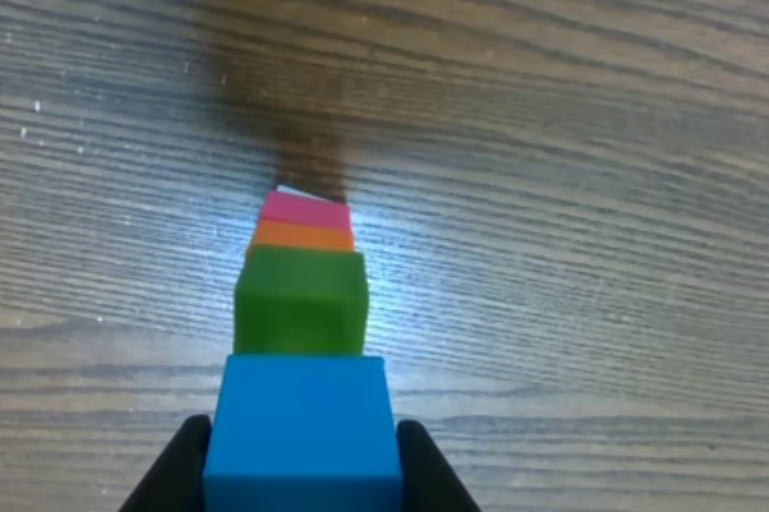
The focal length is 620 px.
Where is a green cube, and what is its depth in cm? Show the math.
Location: (304, 286)
Opposite edges: (235, 299), (366, 302)
Size in pixels = √((366 − 235)² + (302 − 299)²) = 131 px
True size ≈ 2.7 cm
Depth = focal length × true size ÷ size in pixels = 620 × 2.7 ÷ 131 = 12.8 cm
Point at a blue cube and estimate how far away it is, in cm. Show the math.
Location: (304, 471)
Opposite edges: (205, 475), (400, 475)
Size in pixels = 400 − 205 = 195 px
True size ≈ 2.5 cm
Depth = focal length × true size ÷ size in pixels = 620 × 2.5 ÷ 195 = 7.9 cm
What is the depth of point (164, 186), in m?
0.216
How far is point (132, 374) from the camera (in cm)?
24.2
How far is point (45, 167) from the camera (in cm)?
21.6
